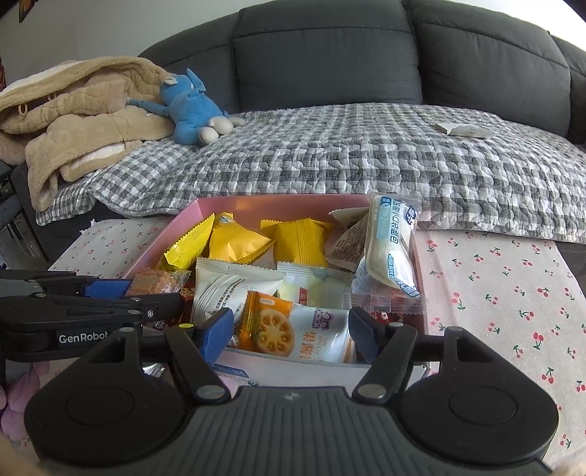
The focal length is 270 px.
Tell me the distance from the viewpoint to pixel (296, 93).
0.681m

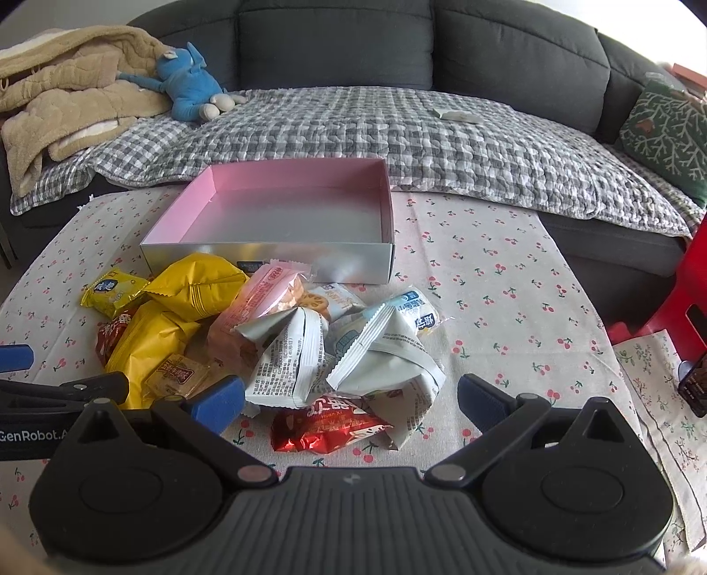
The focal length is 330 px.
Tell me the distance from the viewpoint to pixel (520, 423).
0.071m

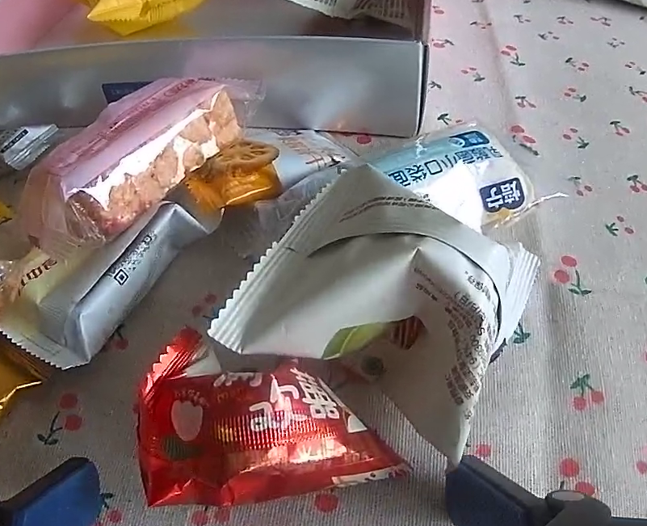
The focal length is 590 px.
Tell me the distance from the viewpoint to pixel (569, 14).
0.340m

